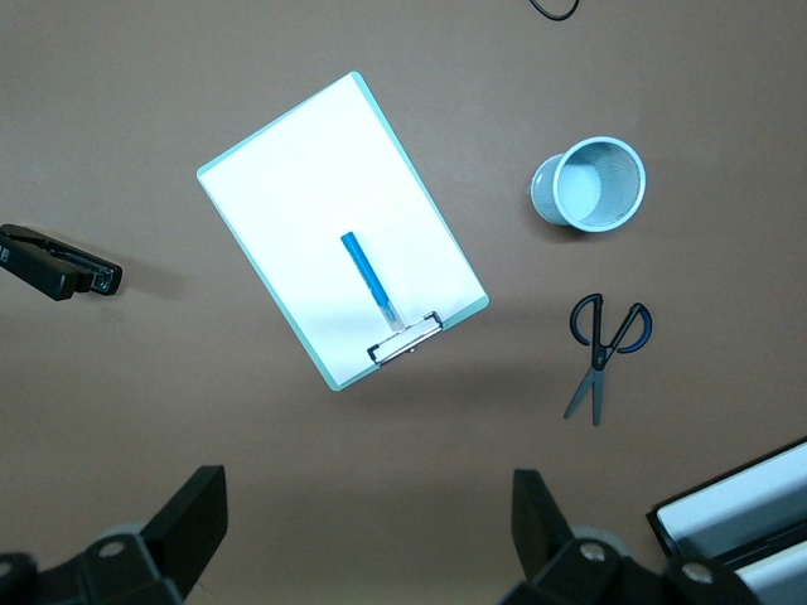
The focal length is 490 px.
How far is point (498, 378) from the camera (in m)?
0.596
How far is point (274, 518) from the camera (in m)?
0.630
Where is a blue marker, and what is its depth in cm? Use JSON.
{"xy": [348, 238], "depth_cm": 56.3}
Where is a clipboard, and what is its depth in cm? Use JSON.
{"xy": [325, 173], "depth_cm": 56.2}
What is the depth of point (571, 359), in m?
0.591
